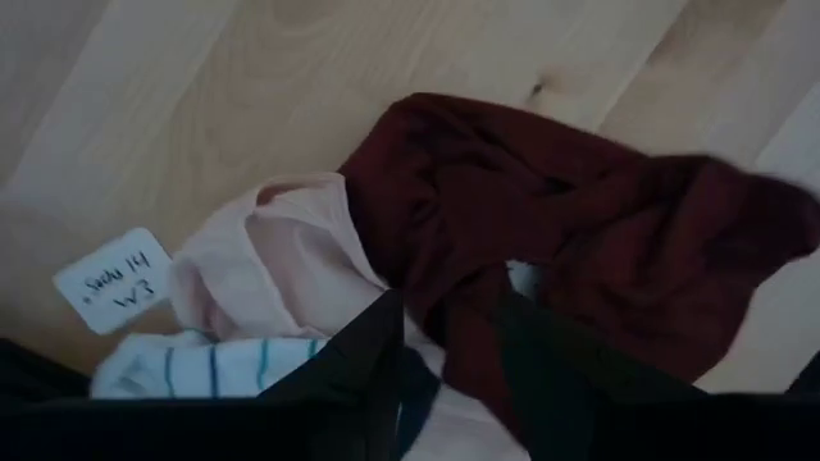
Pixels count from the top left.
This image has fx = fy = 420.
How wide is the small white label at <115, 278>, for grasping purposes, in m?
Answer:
I'd estimate 0.037 metres.
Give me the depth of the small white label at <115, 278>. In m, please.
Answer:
Roughly 0.201 metres.
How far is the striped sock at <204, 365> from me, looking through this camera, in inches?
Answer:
Estimated at 6.7 inches.
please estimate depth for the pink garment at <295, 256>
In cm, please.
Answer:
Its depth is about 17.6 centimetres.
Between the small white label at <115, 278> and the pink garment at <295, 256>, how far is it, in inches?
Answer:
About 3.9 inches.
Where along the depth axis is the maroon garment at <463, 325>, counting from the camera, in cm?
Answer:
Approximately 18.3 centimetres.
